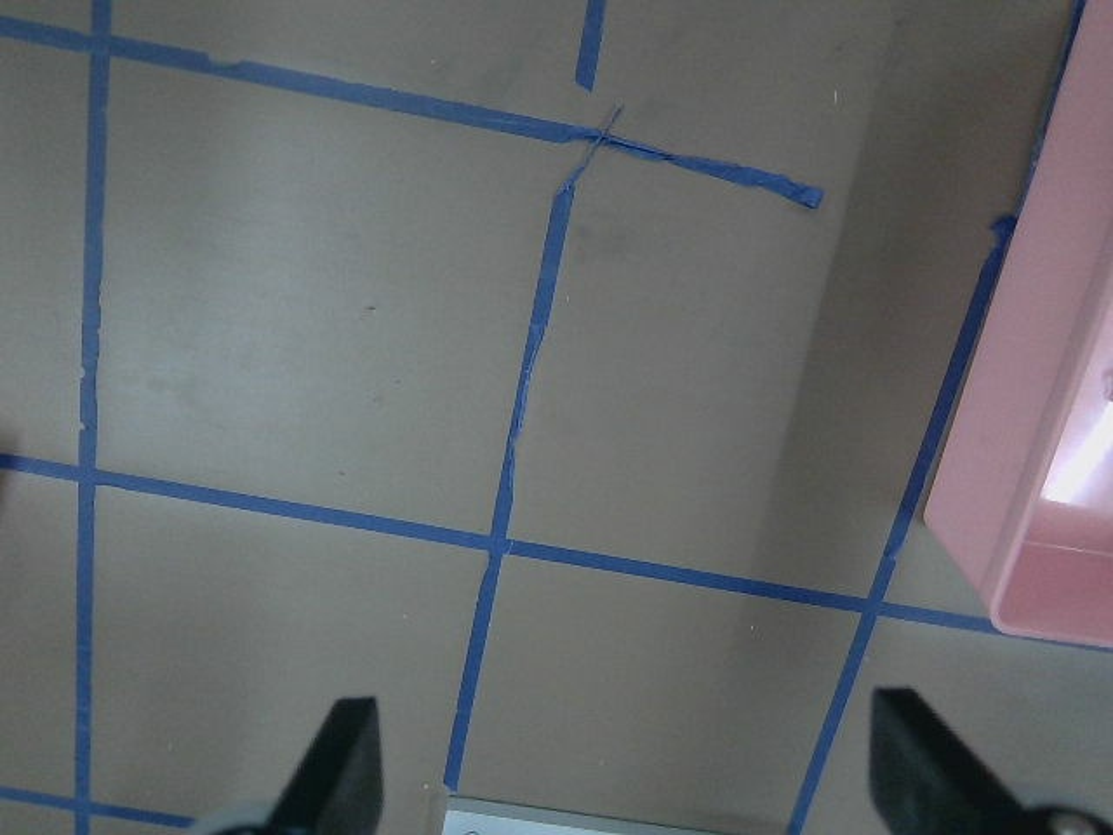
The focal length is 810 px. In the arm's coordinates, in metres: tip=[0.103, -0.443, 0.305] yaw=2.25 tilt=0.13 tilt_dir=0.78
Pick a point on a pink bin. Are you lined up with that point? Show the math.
Pink bin: pixel (1021, 494)
Going straight down, the gripper lands at: (577, 395)
Error right in the picture ≈ 0.206 m
Error up in the picture ≈ -0.034 m
Picture right, in the arm's axes = (cos(yaw), sin(yaw)) = (cos(2.25), sin(2.25)) = (-0.628, 0.778)
Picture up, in the arm's axes = (-sin(yaw), cos(yaw)) = (-0.778, -0.628)
Move = error right × picture right + error up × picture up = 0.206 × (-0.628, 0.778) + (-0.034) × (-0.778, -0.628) = (-0.103, 0.182) m
Goal = tip + move = (0.103, -0.443) + (-0.103, 0.182) = (0.000, -0.261) m
Distance to move = √((-0.103)² + 0.182²) = 0.209 m
Lined up (within 0.02 m)? 0.209 ≥ 0.02, so no
